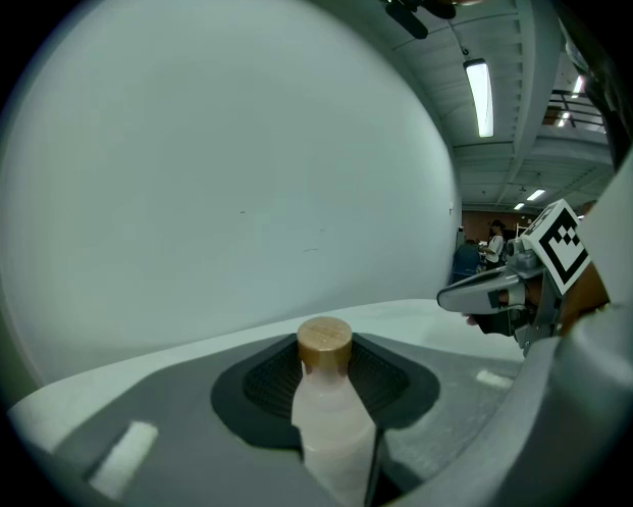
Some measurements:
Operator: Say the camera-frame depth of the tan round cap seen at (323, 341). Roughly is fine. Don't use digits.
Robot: eighty-one millimetres
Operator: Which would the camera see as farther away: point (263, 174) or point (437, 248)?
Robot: point (437, 248)
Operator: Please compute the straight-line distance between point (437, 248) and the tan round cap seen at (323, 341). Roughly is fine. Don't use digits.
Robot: one thousand five hundred fifty-nine millimetres
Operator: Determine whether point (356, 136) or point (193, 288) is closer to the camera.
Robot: point (193, 288)
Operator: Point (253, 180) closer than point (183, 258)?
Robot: no
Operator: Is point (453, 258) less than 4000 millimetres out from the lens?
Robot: yes
